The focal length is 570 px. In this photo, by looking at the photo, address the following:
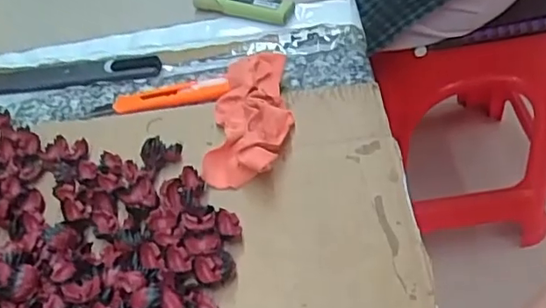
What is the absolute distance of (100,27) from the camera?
65.7 centimetres

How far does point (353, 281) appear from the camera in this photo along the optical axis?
0.949ft

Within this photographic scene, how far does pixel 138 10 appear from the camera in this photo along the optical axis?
0.635m

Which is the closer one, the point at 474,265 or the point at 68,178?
the point at 68,178

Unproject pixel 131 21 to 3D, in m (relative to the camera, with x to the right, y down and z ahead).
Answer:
(-0.156, -0.146, 0.648)

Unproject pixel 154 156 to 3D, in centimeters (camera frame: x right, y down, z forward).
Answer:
(-7.2, 0.2, 35.1)

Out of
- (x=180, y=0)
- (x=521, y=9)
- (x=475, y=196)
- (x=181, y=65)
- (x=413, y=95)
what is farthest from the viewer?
(x=475, y=196)

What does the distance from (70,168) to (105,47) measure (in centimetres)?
13.1

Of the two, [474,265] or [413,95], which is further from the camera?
[474,265]

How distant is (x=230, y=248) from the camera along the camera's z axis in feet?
1.008

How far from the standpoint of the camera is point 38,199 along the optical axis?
0.343 meters

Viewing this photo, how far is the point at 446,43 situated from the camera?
29.89 inches

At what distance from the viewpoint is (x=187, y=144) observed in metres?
0.365

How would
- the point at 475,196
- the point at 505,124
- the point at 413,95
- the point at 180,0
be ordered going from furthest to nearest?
the point at 505,124 → the point at 475,196 → the point at 413,95 → the point at 180,0

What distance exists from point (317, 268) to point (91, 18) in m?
0.465

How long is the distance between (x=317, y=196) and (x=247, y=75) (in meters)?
0.103

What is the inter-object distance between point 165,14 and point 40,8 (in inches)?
5.22

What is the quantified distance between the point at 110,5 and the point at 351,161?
0.401m

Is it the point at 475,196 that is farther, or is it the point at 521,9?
the point at 475,196

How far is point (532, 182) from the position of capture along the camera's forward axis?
3.155 ft

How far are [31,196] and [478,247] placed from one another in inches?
35.68

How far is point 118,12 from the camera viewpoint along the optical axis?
640 millimetres

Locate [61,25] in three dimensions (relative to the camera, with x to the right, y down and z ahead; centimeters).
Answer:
(-23.4, -14.1, 65.5)
